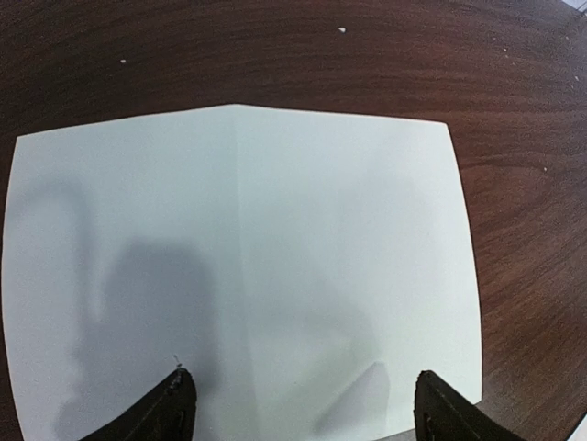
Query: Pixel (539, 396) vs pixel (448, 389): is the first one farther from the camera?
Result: yes
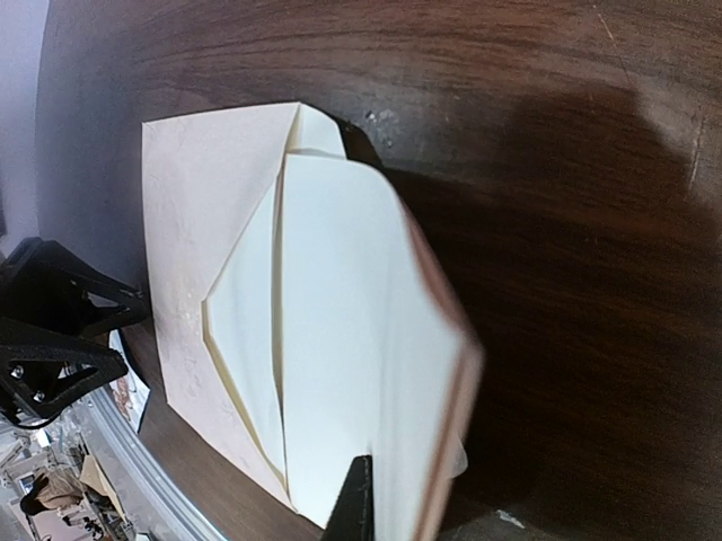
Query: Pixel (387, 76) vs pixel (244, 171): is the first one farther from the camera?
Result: no
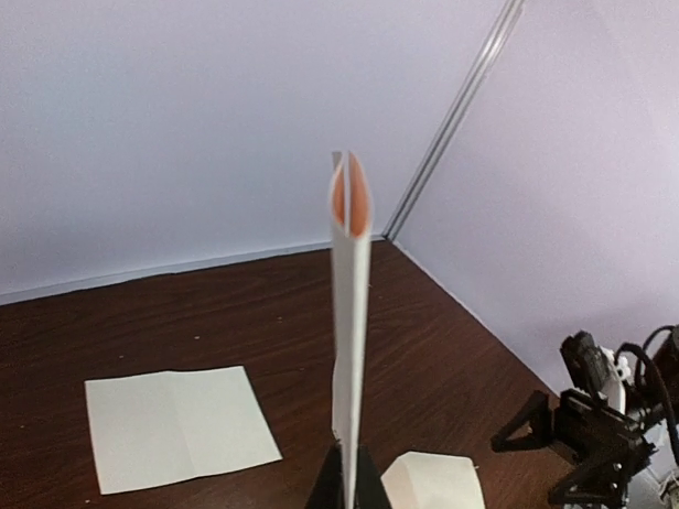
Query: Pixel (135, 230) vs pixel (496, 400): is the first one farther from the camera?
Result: no
